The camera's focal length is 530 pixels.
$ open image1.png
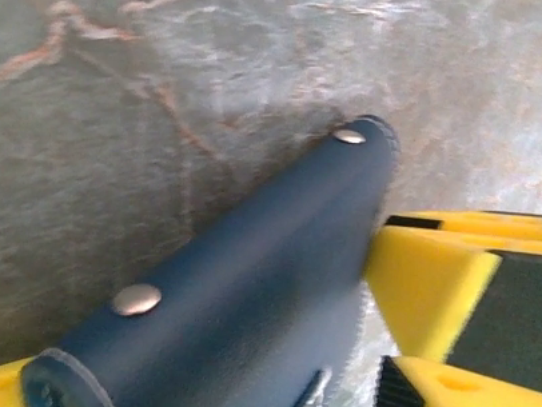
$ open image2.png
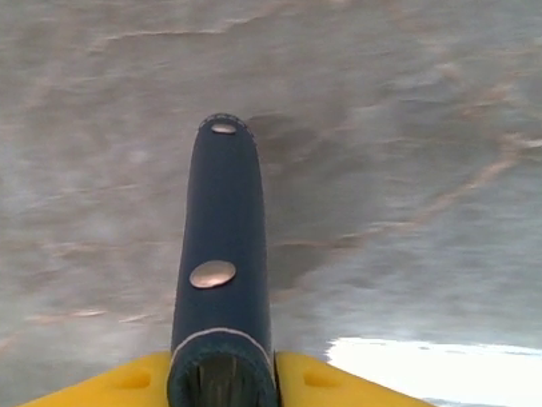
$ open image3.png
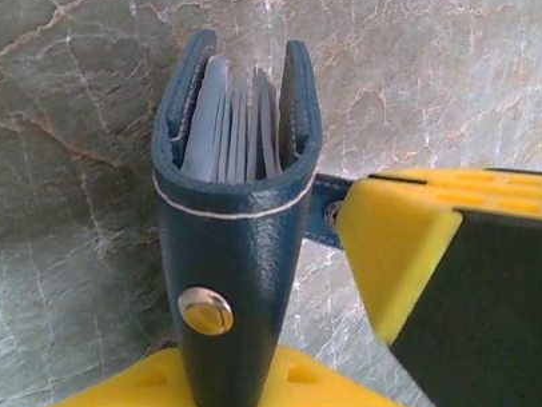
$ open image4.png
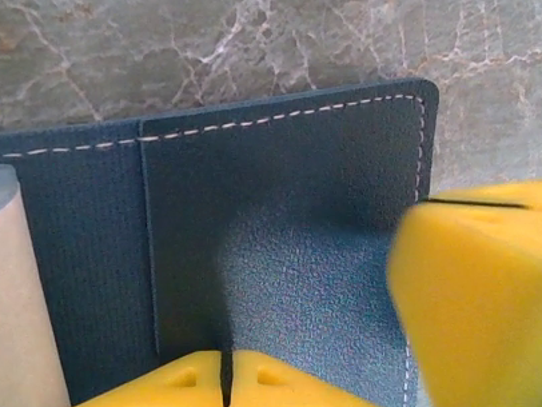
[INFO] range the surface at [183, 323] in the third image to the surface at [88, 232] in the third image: 7 cm
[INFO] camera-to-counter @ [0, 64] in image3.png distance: 9 cm
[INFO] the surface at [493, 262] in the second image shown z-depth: 17 cm
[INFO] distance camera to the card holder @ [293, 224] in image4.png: 9 cm
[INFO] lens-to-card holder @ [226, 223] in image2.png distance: 9 cm
